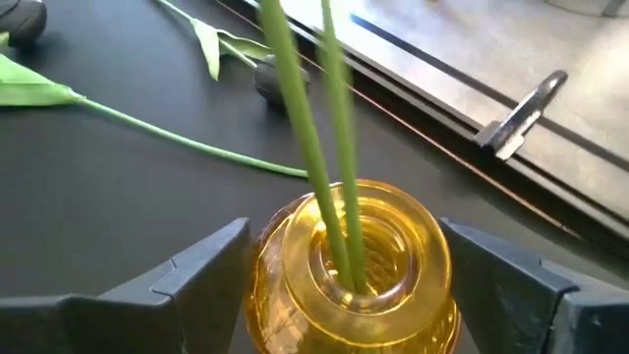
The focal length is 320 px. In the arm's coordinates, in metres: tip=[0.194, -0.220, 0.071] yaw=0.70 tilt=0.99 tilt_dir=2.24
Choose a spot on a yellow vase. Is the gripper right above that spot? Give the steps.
Yellow vase: pixel (391, 310)
Going straight down, the gripper lands at: (351, 230)
Offset right in the picture ≈ 0.007 m
Offset up in the picture ≈ -0.028 m
Picture right, in the arm's axes = (cos(yaw), sin(yaw)) = (cos(0.70), sin(0.70)) = (0.765, 0.644)
Picture up, in the arm's axes = (-sin(yaw), cos(yaw)) = (-0.644, 0.765)
Move = offset right · picture right + offset up · picture up = 0.007 · (0.765, 0.644) + (-0.028) · (-0.644, 0.765) = (0.023, -0.017) m
Target = tip + move = (0.194, -0.220) + (0.023, -0.017) = (0.217, -0.237) m
Length of the move = √(0.023² + (-0.017)²) = 0.029 m
Lined up (within 0.02 m)? 0.029 ≥ 0.02, so no
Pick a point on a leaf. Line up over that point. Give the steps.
Leaf: pixel (27, 89)
Going straight down, the gripper lands at: (351, 230)
Offset right in the picture ≈ -0.231 m
Offset up in the picture ≈ 0.143 m
Picture right, in the arm's axes = (cos(yaw), sin(yaw)) = (cos(0.70), sin(0.70)) = (0.765, 0.644)
Picture up, in the arm's axes = (-sin(yaw), cos(yaw)) = (-0.644, 0.765)
Move = offset right · picture right + offset up · picture up = -0.231 · (0.765, 0.644) + 0.143 · (-0.644, 0.765) = (-0.269, -0.039) m
Target = tip + move = (0.194, -0.220) + (-0.269, -0.039) = (-0.075, -0.259) m
Length of the move = √((-0.269)² + (-0.039)²) = 0.272 m
Lined up to begin with (within 0.02 m)? 0.272 ≥ 0.02, so no
